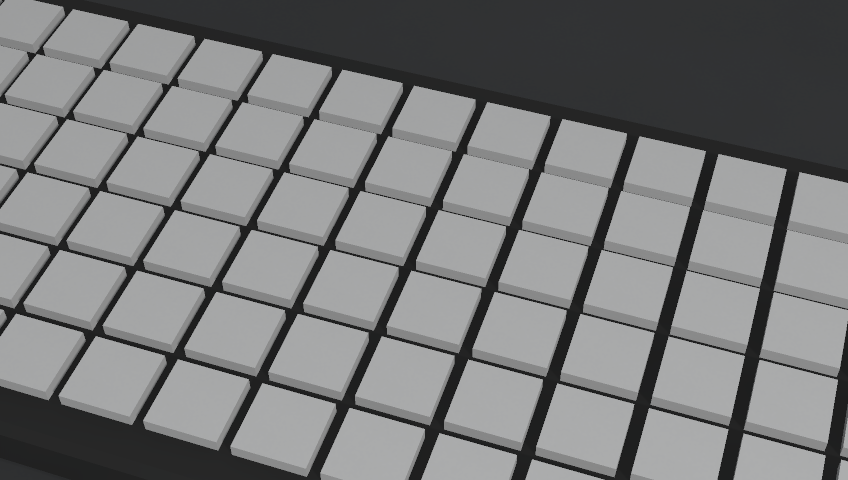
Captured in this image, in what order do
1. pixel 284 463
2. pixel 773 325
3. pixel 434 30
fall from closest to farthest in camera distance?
pixel 284 463 < pixel 773 325 < pixel 434 30

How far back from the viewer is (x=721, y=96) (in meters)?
0.355

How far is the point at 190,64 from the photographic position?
1.113 ft

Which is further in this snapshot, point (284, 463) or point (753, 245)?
point (753, 245)

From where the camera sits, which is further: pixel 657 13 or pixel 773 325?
pixel 657 13

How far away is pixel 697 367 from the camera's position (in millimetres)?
276

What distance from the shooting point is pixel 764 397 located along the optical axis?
0.271 m

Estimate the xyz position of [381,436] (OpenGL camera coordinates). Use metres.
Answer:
(-0.008, -0.039, -0.265)

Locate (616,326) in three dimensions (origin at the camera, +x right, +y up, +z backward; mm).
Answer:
(41, -18, -283)

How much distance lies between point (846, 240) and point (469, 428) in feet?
0.328

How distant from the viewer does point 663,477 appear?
0.849ft

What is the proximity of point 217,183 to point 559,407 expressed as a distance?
9.8 cm

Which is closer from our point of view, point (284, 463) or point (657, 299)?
point (284, 463)

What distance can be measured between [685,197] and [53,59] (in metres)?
0.161

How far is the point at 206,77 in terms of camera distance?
33.6 cm

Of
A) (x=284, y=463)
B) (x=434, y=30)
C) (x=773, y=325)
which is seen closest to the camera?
(x=284, y=463)

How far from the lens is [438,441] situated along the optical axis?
264mm

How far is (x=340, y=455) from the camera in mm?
262

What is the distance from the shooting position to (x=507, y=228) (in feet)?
1.003

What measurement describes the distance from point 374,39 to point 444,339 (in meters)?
0.120

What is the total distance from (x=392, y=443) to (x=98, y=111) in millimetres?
120

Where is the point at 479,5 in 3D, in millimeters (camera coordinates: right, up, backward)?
(16, 67, -381)

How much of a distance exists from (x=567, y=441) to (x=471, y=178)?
0.243 ft
